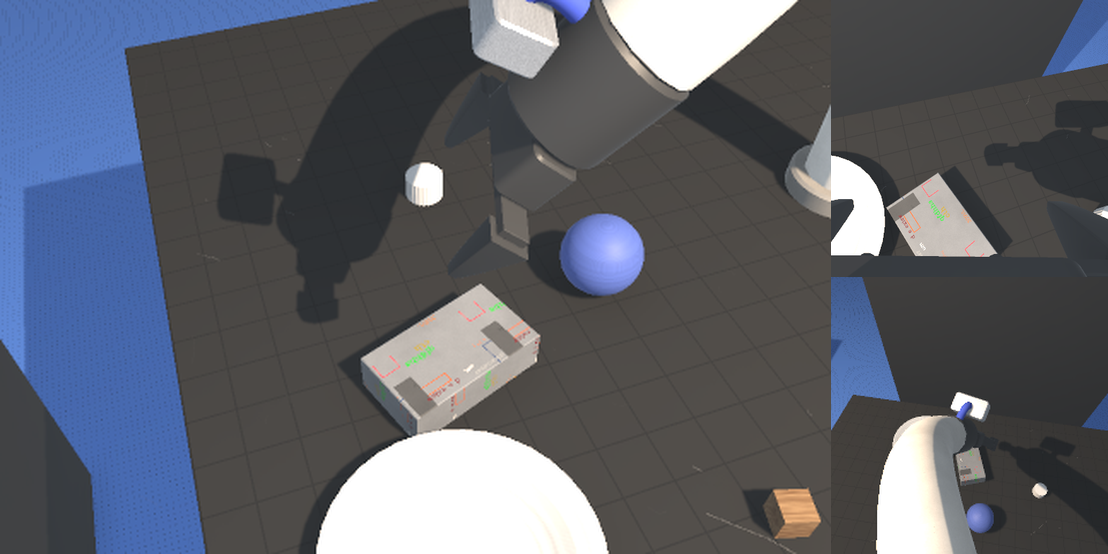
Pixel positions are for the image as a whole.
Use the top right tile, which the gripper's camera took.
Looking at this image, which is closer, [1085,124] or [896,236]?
[896,236]

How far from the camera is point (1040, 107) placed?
36.8 centimetres

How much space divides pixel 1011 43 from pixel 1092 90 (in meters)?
0.42

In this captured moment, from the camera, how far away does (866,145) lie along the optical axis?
0.31 m

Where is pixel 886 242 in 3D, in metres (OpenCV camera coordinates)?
(-0.095, 0.119, 0.256)

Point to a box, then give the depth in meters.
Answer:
(938,222), 0.238 meters

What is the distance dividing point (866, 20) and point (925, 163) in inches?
16.71

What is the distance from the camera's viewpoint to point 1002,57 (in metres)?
0.78

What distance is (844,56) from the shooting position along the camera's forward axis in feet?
1.93

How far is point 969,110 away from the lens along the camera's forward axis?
0.35 meters

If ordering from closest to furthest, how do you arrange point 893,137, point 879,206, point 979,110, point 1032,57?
point 879,206 < point 893,137 < point 979,110 < point 1032,57

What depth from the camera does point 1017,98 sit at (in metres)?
0.37

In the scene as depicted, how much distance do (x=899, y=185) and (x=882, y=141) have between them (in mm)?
70

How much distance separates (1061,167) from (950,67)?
0.54m

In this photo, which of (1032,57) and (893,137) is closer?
(893,137)

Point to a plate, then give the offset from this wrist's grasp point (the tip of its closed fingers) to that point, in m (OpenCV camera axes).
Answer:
[835,183], offset (-0.153, 0.021, 0.159)

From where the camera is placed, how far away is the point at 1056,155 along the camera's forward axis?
32.9cm

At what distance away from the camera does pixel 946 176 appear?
0.30m

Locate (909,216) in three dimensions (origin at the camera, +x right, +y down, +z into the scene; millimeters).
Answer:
(-64, 83, 239)
